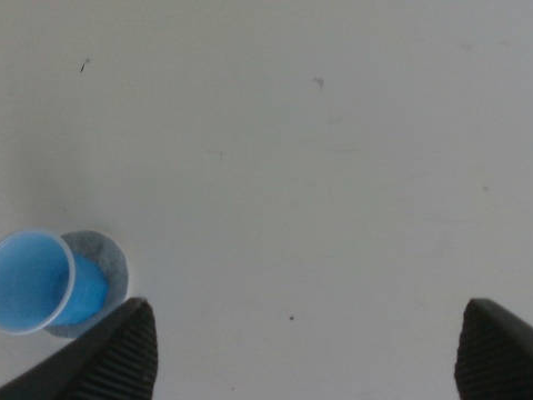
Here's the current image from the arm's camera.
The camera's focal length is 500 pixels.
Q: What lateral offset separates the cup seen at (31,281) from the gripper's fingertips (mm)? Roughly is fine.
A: 199 left
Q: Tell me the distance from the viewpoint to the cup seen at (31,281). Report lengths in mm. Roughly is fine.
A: 387
